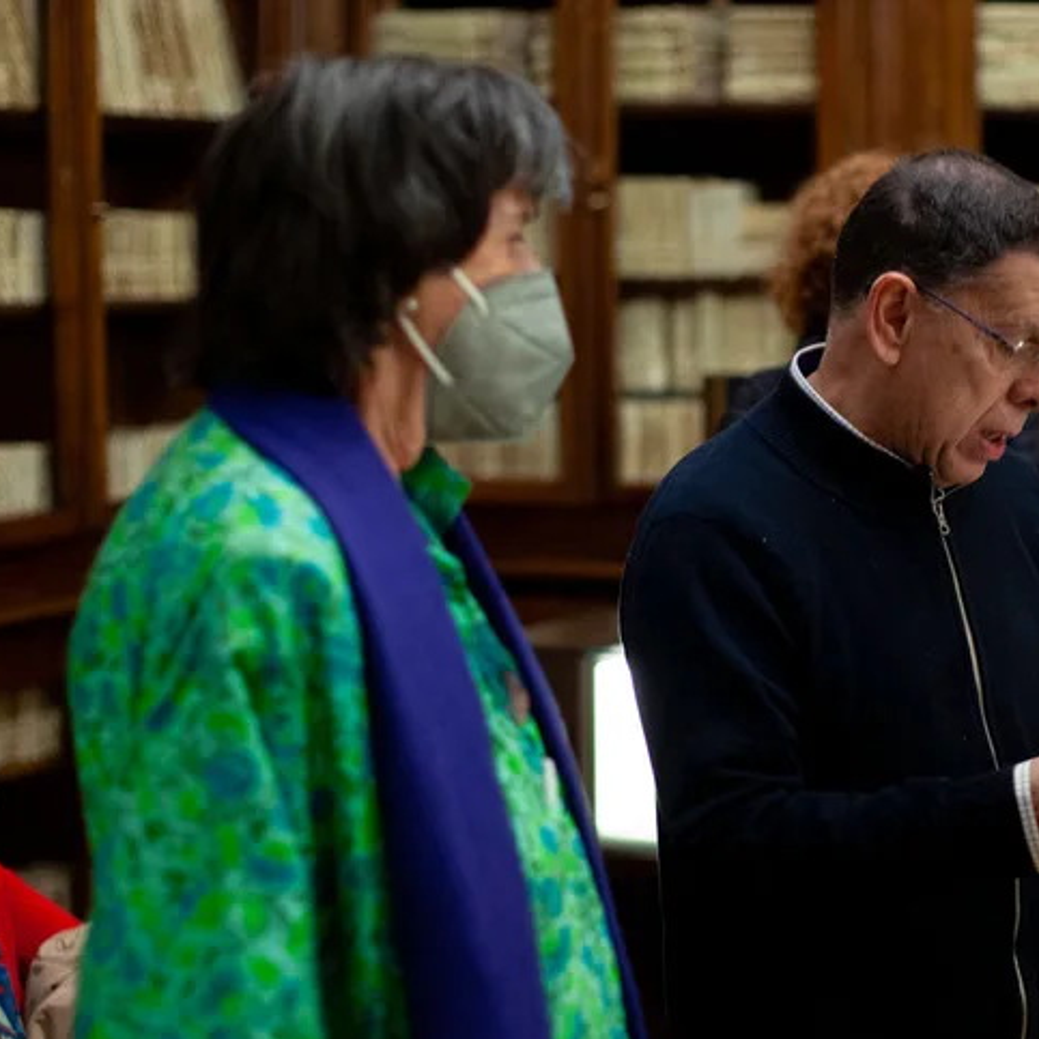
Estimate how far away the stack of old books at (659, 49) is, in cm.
548.4
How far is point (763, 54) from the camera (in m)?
5.441
